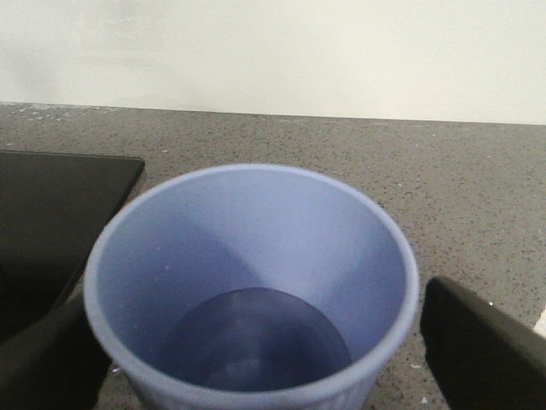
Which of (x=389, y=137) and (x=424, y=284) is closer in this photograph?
(x=424, y=284)

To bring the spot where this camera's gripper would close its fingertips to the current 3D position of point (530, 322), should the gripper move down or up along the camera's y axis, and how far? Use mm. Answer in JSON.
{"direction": "down", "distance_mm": 36}

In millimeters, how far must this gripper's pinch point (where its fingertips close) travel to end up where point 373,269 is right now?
29

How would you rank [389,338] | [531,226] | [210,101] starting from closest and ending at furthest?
1. [389,338]
2. [531,226]
3. [210,101]

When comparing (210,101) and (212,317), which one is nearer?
(212,317)

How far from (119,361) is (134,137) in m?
0.313

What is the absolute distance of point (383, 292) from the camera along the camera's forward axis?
10.7 centimetres

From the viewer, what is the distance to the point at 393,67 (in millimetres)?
387

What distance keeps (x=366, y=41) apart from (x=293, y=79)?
73 millimetres

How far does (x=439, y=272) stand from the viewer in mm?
252

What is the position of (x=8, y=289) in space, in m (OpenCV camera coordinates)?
(-0.143, 0.050, 0.225)

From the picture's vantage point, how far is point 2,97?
0.416 meters

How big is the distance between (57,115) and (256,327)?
340mm

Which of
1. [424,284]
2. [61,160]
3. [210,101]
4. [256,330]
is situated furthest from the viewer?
[210,101]

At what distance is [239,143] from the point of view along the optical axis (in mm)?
365

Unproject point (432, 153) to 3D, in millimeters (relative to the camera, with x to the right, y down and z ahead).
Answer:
(135, -37, 365)

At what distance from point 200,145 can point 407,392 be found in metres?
0.248

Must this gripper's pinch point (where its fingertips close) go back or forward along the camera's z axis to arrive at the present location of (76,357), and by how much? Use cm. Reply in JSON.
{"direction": "back", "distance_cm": 2.5}

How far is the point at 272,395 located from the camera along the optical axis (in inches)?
2.97

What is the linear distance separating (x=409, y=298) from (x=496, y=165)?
31.2 centimetres

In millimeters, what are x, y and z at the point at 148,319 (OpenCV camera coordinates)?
(-37, 36, 122)

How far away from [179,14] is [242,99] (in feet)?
0.302

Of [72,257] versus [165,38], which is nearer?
[72,257]

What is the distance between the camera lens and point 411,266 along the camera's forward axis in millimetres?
96

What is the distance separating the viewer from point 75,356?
0.301 ft

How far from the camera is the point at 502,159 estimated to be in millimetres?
362

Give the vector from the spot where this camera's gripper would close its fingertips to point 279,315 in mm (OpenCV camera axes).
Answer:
(0, 10, 30)
